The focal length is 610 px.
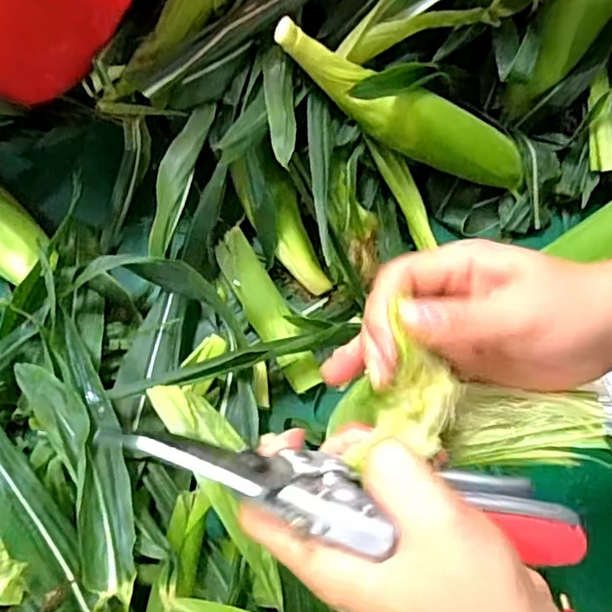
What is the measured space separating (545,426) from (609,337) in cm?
5.3

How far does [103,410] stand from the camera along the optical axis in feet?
1.486

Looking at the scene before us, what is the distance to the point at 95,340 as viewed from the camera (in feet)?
1.731

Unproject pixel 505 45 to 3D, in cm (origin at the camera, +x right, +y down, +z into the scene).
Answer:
(17.0, -22.2, 51.7)

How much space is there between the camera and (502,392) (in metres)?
0.294

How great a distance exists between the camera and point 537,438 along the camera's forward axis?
290mm

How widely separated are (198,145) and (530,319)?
33.0 centimetres

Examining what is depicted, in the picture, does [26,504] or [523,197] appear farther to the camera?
[523,197]

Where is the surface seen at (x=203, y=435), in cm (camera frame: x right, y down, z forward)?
(-7.6, 9.6, 44.9)

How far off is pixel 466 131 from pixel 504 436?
1.059 feet

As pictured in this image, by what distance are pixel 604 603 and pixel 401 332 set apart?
395 millimetres

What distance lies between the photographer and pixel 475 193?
594 mm

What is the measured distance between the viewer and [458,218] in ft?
1.916

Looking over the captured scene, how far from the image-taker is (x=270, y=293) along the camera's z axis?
0.544 m

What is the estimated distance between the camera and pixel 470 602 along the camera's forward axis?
0.207 m

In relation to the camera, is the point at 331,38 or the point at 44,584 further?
the point at 331,38

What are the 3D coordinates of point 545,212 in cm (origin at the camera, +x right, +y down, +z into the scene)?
(23.7, -9.3, 60.1)

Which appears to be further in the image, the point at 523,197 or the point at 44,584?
the point at 523,197

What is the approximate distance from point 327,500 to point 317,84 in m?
0.365

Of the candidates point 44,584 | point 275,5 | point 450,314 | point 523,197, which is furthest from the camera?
point 523,197

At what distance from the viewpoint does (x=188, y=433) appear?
1.463ft

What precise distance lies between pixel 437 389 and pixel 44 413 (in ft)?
1.050

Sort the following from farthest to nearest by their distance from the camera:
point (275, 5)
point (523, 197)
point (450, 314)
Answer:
point (523, 197), point (275, 5), point (450, 314)
